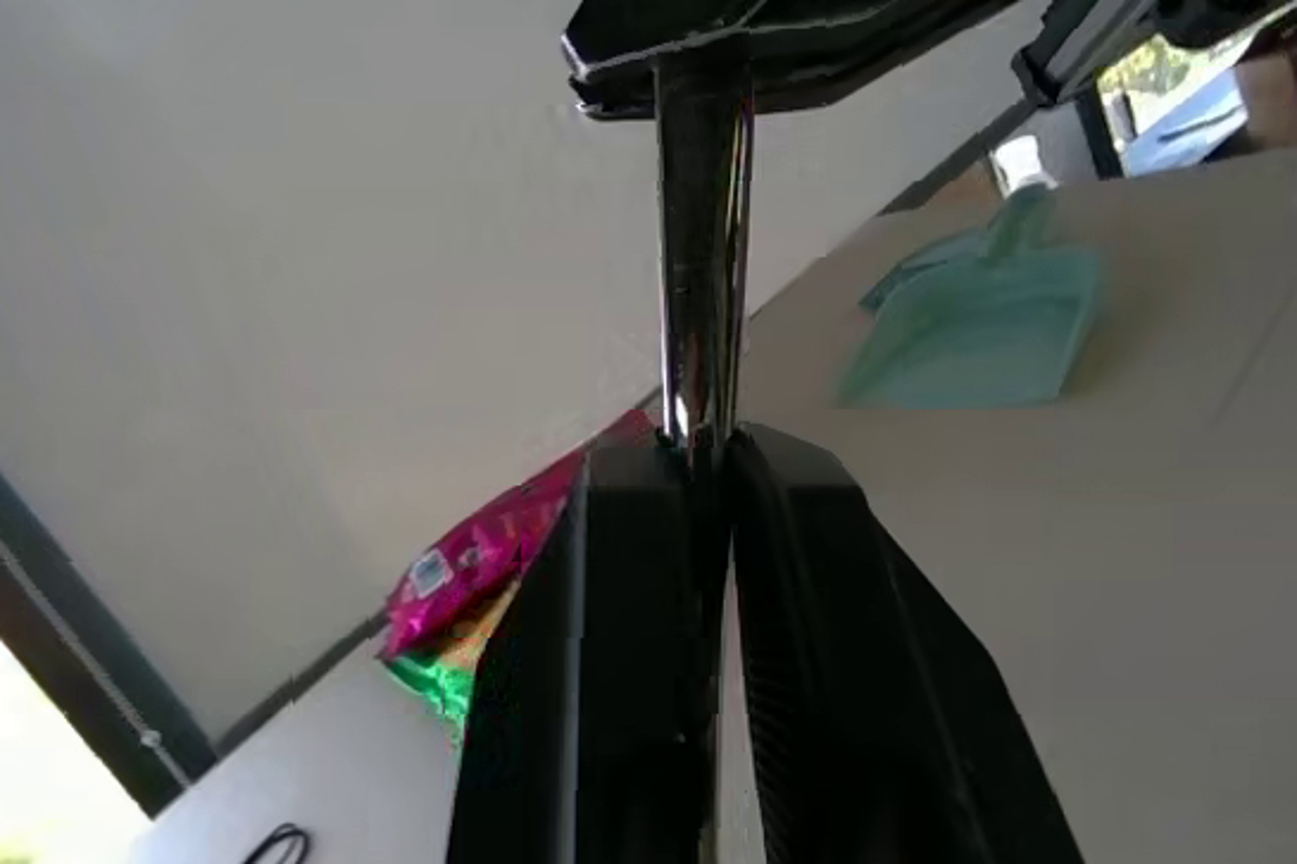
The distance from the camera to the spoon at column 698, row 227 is 9 cm.
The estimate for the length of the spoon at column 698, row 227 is 4 cm.
